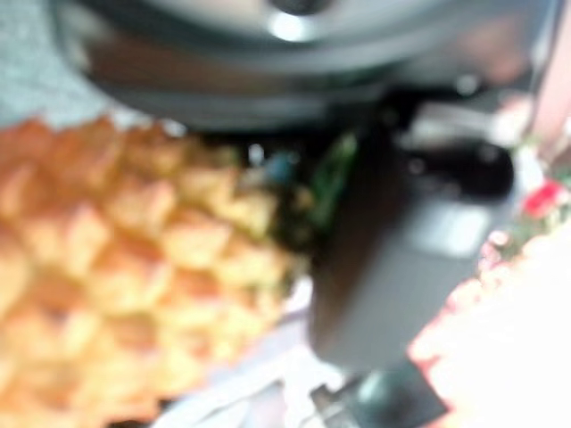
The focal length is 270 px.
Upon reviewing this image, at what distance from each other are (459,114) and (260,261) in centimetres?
5.6

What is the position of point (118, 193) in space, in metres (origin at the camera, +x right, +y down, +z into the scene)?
(-0.041, -0.007, 0.062)

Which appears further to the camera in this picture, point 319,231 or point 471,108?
point 319,231

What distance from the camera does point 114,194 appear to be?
0.062 meters

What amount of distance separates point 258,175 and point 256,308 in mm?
39

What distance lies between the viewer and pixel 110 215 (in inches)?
2.38

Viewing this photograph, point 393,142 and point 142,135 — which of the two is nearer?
point 393,142

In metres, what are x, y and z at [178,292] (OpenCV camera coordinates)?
(-0.029, 0.017, 0.067)

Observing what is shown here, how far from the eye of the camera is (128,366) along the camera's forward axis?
6.4 centimetres

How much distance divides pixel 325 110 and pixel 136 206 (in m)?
0.048

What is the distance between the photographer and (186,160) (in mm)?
73

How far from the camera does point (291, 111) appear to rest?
5.7 cm

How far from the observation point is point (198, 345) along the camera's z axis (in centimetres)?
7.7

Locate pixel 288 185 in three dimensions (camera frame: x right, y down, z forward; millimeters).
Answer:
(-3, -12, 83)

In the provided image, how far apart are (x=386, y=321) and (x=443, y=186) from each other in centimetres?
3.5

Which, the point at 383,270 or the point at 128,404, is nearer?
the point at 383,270

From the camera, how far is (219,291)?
2.87 inches

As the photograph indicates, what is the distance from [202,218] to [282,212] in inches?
0.91

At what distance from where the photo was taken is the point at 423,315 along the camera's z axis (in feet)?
0.199

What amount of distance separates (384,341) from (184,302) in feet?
0.171

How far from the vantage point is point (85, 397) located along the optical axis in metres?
0.063
